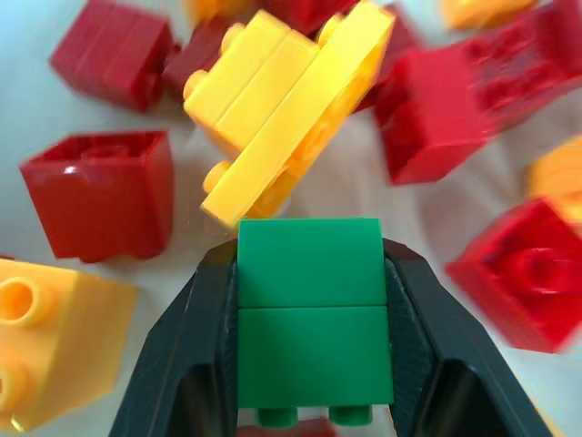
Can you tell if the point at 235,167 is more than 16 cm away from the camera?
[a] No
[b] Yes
[a] No
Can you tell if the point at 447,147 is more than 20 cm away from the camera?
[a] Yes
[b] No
[b] No
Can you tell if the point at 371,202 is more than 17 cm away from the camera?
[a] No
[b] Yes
[a] No
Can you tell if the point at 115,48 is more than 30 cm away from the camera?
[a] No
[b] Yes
[a] No
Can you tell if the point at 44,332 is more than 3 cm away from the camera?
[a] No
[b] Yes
[b] Yes
